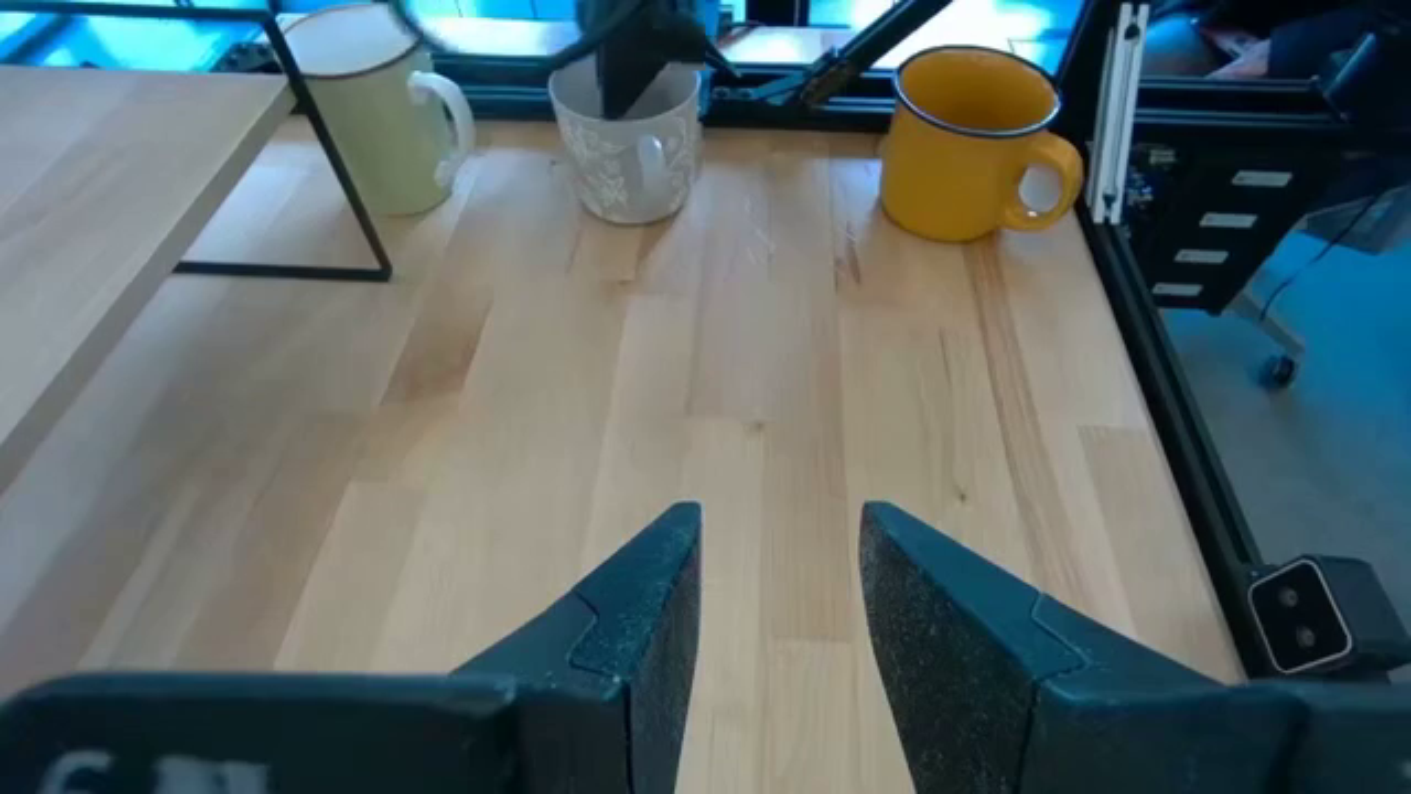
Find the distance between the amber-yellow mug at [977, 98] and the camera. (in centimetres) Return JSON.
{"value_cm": 51.4}
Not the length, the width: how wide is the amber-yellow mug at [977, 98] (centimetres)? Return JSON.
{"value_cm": 12.1}
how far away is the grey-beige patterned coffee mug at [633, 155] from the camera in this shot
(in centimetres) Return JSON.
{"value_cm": 48.9}
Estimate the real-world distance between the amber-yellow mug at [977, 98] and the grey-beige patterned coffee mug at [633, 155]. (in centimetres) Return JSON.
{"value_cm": 25.3}
